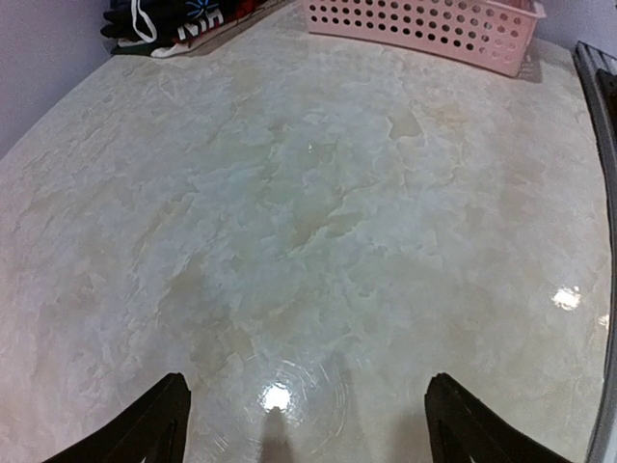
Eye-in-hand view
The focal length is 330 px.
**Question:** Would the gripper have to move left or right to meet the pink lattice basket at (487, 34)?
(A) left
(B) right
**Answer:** B

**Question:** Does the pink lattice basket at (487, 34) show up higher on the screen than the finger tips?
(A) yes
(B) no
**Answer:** A

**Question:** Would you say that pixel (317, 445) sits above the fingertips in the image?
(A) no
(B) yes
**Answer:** A

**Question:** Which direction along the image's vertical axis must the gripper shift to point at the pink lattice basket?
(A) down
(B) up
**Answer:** B

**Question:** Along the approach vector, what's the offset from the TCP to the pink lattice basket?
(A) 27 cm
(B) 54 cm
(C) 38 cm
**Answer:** A

